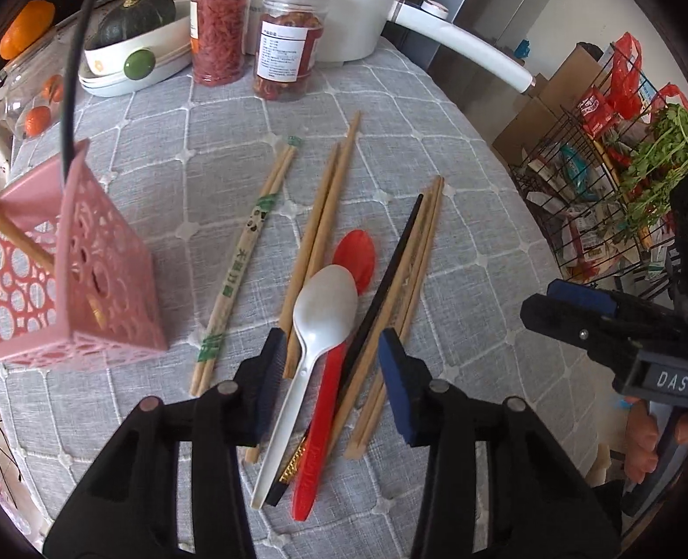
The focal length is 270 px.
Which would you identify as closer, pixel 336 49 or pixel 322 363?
pixel 322 363

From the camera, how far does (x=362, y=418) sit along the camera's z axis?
0.473 ft

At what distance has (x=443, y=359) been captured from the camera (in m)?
0.17

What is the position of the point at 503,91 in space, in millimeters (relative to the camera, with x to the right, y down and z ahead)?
(1043, -1181, 1182)

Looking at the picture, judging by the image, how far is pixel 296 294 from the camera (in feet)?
0.51

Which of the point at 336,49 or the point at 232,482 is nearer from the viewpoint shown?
the point at 232,482

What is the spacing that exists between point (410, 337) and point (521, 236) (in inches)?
6.87

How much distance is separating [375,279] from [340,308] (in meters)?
0.04

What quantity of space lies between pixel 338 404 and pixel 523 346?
6.56 inches

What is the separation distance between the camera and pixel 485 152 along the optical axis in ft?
0.86

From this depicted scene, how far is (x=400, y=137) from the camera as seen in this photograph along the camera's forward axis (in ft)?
0.77

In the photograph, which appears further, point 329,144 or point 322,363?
point 329,144

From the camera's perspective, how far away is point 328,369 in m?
0.14

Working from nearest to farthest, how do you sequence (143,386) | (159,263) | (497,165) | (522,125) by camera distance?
(143,386), (159,263), (497,165), (522,125)

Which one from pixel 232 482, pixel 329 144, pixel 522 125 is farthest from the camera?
pixel 522 125

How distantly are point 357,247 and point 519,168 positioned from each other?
493 millimetres

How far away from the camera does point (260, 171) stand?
0.18m

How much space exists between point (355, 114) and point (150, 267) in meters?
0.22

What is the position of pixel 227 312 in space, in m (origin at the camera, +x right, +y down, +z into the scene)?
(-0.067, 0.019, 0.144)

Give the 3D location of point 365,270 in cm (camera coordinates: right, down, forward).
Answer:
(1.4, -0.5, 17.2)

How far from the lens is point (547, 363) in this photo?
193 mm

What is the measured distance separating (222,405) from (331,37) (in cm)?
32.3

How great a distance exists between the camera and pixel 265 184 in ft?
0.57
